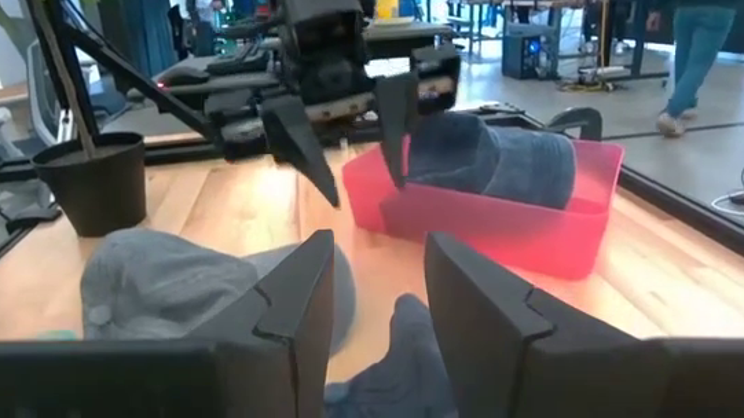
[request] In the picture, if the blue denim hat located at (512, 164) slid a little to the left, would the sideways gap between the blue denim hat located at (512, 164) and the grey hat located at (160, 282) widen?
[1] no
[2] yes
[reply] [1] no
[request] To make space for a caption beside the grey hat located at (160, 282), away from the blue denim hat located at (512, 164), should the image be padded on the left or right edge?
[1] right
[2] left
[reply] [2] left
